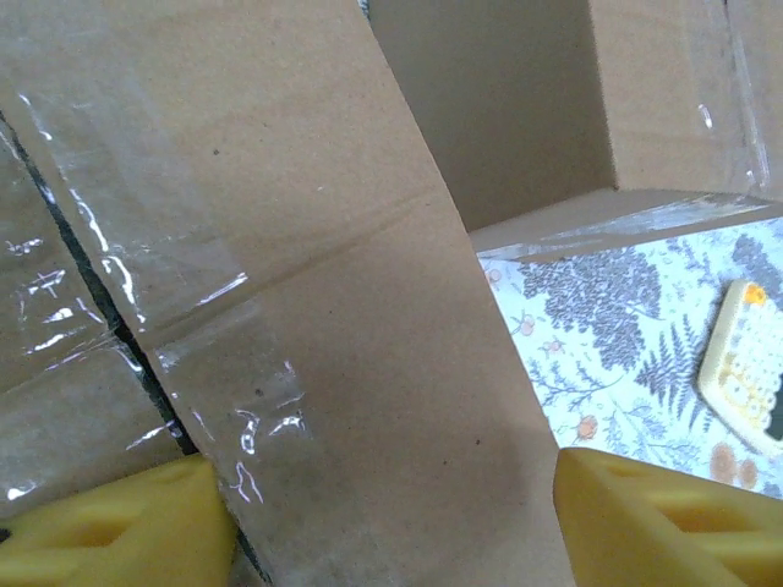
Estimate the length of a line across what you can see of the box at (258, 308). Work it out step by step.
Physical size ≈ 6.7 cm
Opposite edges: (149, 362), (456, 213)
Size in pixels = √((456 - 149)² + (362 - 213)²) = 341 px
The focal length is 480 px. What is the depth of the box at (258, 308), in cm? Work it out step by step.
Distance from the camera = focal length × physical size / size in pixels = 480 × 6.7 / 341 = 9.4 cm
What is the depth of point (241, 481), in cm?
8.3
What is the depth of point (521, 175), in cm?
18.0
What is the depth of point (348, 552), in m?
0.09
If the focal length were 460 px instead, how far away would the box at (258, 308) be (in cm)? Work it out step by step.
Distance from the camera = focal length × physical size / size in pixels = 460 × 6.7 / 341 = 9.0 cm
